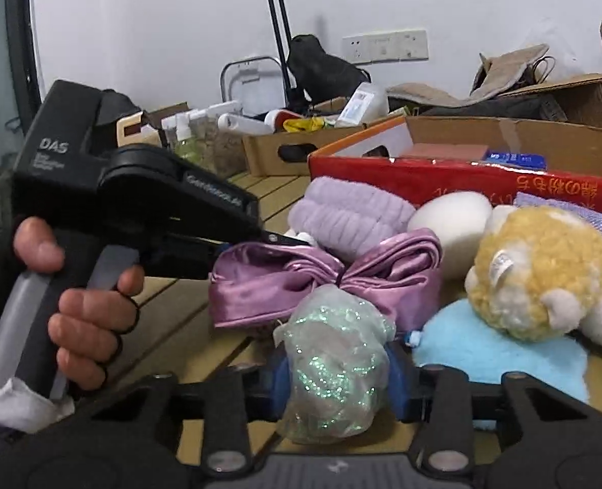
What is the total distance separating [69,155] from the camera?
15.7 cm

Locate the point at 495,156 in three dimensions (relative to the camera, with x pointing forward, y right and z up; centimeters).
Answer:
(39.7, 22.6, 10.6)

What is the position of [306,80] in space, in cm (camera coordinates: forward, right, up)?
(88.7, 0.7, 41.1)

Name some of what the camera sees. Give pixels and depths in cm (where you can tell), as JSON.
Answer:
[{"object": "light blue plush", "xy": [502, 357], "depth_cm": 12.9}, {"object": "purple satin bow", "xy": [323, 278]}, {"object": "white foam egg", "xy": [453, 222], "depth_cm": 19.8}, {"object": "glittery translucent soft ball", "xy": [334, 370], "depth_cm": 11.6}]

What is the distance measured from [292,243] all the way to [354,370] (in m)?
0.106

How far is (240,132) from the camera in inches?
21.06

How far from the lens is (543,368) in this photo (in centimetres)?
12.3

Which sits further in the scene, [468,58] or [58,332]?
[468,58]

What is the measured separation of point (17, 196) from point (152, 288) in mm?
179

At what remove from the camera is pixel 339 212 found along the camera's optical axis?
0.271 metres

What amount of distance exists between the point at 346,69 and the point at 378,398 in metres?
0.896

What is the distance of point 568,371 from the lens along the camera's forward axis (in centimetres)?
12.1

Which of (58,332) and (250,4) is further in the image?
(250,4)

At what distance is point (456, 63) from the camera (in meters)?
0.875

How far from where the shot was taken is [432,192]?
272 mm

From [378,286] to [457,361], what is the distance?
0.054 m

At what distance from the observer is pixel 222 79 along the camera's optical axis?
1.294 m

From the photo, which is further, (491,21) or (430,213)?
(491,21)
